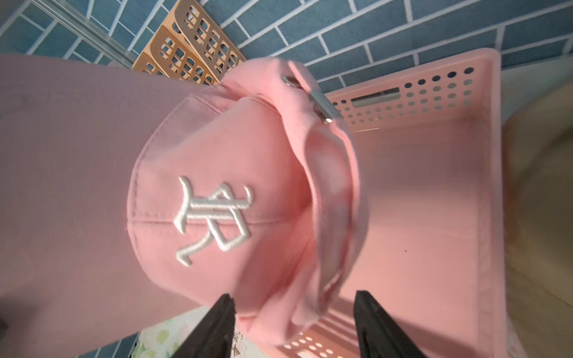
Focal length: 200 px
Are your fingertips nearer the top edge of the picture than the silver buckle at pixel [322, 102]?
no

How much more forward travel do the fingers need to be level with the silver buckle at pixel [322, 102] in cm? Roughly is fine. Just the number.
5

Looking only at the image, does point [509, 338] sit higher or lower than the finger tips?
lower

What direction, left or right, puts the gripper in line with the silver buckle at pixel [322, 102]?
right

